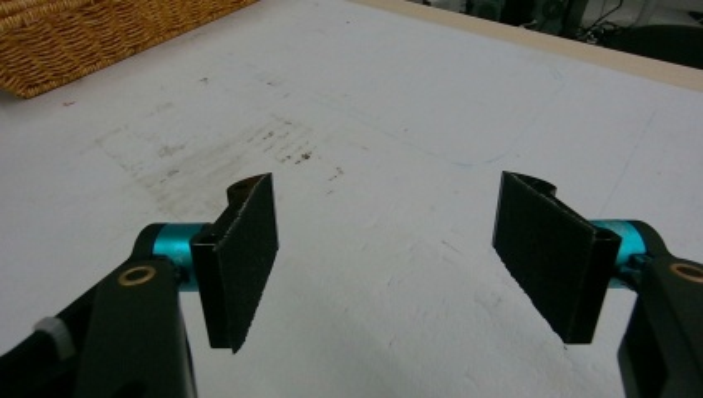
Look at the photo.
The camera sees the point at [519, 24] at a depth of 59.0 in.
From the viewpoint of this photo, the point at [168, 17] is 17.1 in away.
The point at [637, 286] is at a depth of 2.8 in.
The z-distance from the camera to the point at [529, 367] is 6.5 in.
